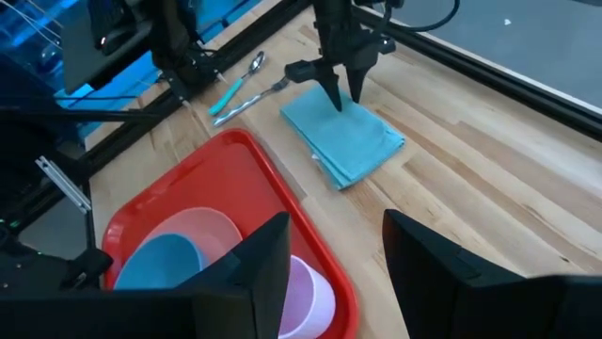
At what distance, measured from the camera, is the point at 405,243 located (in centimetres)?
8.3

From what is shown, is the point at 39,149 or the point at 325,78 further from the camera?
the point at 39,149

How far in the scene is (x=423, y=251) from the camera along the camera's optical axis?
73 millimetres

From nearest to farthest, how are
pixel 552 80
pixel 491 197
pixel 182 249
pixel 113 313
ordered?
pixel 113 313, pixel 491 197, pixel 182 249, pixel 552 80

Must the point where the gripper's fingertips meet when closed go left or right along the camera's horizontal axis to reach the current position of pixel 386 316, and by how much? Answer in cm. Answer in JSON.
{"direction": "right", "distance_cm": 8.2}

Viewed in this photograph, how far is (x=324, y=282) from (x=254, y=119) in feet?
1.243

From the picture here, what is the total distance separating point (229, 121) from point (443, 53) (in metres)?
0.427

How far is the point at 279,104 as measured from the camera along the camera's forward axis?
2.017ft

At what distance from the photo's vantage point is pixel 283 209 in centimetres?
47.8

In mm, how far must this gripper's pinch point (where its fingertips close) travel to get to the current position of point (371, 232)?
317

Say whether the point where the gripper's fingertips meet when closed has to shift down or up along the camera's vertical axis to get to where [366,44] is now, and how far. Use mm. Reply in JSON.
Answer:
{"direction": "up", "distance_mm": 201}

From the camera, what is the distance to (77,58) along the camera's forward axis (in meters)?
1.032

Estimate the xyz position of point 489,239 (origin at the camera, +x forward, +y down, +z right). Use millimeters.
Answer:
(351, 80, 212)

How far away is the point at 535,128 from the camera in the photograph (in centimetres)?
39.5

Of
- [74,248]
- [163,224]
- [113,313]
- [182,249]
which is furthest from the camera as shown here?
[74,248]

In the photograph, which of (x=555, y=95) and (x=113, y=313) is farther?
(x=555, y=95)

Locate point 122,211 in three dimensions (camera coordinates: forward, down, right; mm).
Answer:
(594, 81, -361)

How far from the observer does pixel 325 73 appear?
47.9 centimetres

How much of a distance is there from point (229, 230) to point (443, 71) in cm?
43.2

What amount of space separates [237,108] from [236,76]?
4.82 inches

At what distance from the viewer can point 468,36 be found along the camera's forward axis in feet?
5.666

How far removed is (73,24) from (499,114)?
1.579 m

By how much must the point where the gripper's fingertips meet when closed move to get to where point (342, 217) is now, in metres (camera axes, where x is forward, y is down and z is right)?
(0.327, 0.048, 0.041)

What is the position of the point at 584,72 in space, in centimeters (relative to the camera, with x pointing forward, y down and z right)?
(135.5, -43.6, 124.6)

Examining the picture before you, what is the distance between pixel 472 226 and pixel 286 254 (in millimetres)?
345

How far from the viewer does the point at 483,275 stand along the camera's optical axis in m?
0.061

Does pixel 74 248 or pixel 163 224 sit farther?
pixel 74 248
